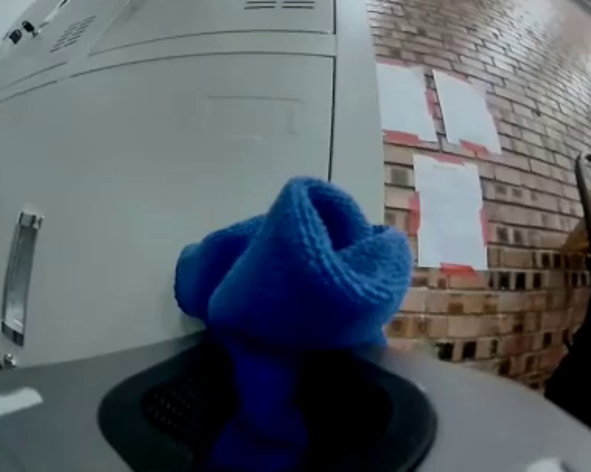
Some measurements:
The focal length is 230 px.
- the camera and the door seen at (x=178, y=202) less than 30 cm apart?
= Yep.
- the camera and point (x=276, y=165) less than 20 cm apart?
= Yep.
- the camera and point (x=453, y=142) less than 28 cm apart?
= Nope.
